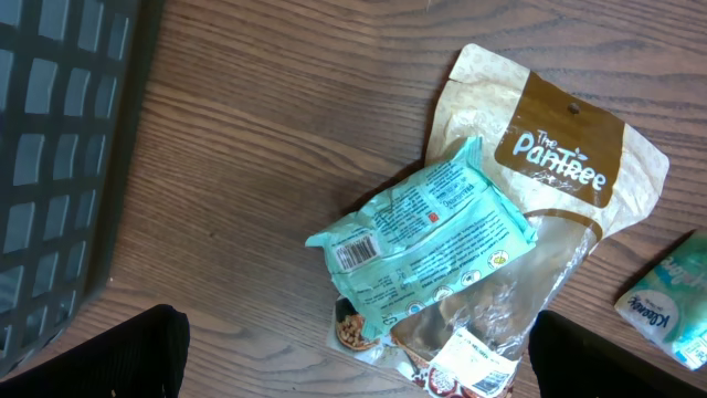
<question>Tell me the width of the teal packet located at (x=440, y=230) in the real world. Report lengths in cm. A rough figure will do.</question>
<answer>7</answer>
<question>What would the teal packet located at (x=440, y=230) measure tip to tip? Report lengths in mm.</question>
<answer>113</answer>
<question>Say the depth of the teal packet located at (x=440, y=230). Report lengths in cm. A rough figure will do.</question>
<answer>21</answer>
